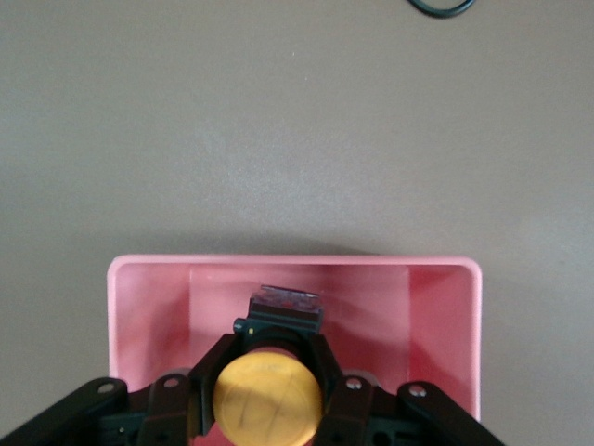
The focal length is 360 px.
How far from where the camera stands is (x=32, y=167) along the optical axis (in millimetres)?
214

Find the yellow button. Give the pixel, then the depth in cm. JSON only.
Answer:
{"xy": [267, 402], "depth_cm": 12.4}

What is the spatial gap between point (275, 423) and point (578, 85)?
23.7cm

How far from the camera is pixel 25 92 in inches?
8.44

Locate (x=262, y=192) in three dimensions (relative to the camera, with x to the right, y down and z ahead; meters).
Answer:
(-0.022, -0.018, 0.209)

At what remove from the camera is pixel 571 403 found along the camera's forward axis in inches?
8.00

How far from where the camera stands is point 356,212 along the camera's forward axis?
207 millimetres

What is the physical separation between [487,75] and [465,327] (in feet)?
0.482

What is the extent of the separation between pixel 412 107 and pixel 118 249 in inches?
7.54

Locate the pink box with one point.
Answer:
[289,265]

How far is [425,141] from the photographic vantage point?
206 millimetres

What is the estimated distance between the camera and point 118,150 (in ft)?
0.697

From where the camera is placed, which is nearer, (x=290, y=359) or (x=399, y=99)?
(x=290, y=359)

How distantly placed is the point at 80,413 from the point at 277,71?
186 millimetres

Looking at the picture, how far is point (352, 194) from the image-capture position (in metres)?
0.207

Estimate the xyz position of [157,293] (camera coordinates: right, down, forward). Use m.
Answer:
(-0.068, 0.033, 0.172)

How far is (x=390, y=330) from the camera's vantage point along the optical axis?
8.07 inches

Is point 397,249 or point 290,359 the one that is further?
point 397,249
